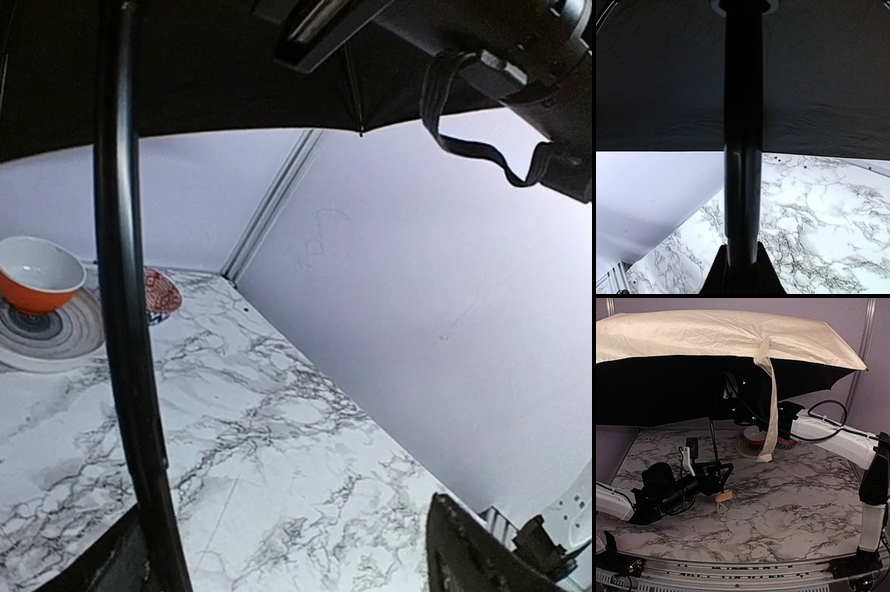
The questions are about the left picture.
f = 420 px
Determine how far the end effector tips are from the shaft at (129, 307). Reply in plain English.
Straight-line range from the fingertips to the shaft at (129, 307): 6.4 cm.
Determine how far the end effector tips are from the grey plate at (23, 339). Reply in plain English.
Straight-line range from the fingertips to the grey plate at (23, 339): 40.7 cm.
